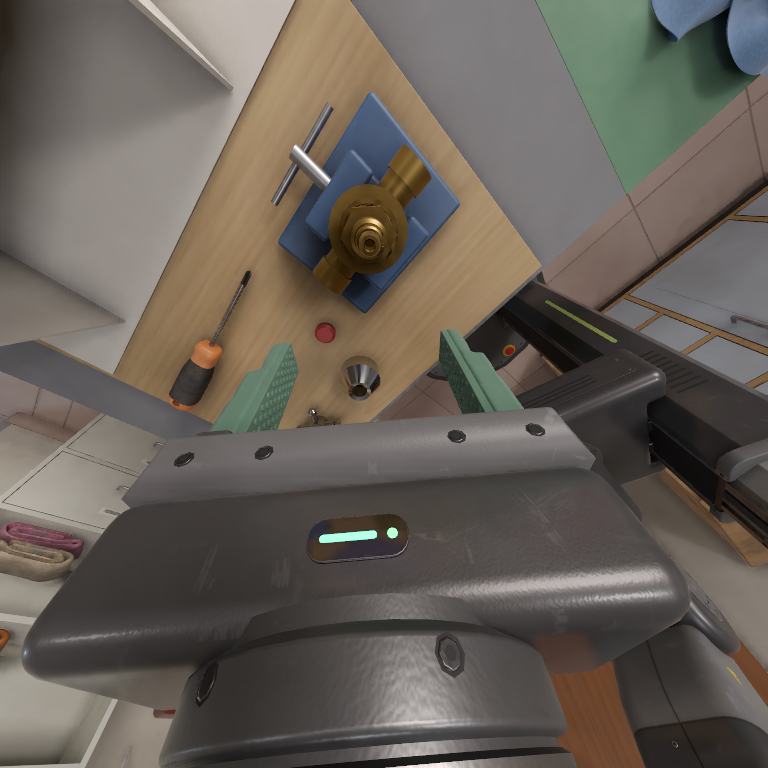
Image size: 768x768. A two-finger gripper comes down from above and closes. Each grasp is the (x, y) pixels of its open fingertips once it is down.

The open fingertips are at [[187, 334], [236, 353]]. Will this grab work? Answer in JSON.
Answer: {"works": true}

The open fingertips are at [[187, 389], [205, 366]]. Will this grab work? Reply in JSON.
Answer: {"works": false, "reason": "too_narrow"}

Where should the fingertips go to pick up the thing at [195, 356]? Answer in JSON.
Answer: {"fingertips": [[192, 331], [234, 352]]}

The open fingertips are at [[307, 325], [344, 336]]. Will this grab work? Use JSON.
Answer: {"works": true}

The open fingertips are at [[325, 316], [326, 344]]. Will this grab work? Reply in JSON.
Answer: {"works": true}

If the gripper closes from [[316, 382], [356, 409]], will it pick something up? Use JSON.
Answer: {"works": false, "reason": "misses"}

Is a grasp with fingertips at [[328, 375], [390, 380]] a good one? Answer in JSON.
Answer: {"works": true}

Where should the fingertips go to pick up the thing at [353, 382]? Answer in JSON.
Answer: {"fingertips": [[334, 371], [386, 376]]}

